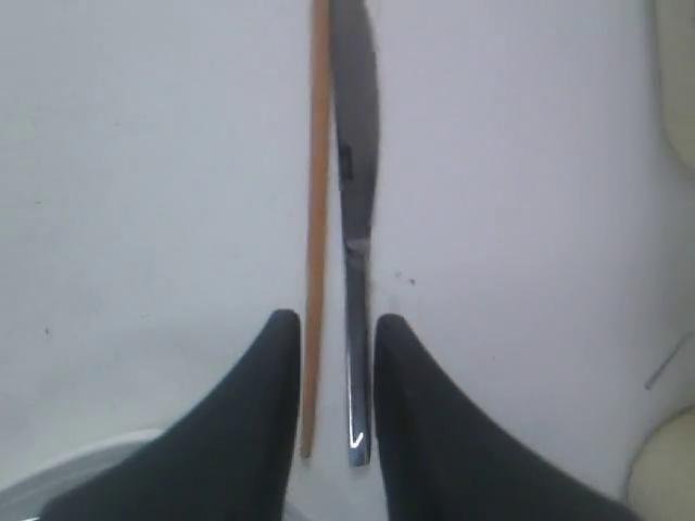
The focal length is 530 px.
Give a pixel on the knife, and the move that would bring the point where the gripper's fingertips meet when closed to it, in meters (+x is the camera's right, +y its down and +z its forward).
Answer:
(353, 141), offset (0.003, -0.069, 0.089)

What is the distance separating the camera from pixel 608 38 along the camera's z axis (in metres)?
0.220

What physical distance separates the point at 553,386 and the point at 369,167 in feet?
0.454

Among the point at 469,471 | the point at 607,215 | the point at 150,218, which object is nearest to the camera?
the point at 469,471

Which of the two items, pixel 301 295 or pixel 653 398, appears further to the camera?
pixel 653 398

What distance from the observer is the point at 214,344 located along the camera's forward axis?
0.217 metres

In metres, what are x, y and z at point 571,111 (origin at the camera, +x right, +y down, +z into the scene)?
(0.094, -0.052, 0.224)

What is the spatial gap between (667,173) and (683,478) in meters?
0.139

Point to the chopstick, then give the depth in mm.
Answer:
[319, 163], 207 mm

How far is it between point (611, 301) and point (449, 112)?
4.69 inches

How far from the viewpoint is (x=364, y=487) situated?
24.7cm

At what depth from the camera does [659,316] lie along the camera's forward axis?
256 mm

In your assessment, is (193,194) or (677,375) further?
(677,375)

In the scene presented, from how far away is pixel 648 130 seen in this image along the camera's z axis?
233 millimetres

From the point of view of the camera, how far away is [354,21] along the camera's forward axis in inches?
7.83

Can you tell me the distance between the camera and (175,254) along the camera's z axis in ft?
0.675

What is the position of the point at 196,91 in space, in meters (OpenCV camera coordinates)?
(-0.054, -0.052, 0.194)

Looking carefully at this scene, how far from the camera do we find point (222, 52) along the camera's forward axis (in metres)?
0.193
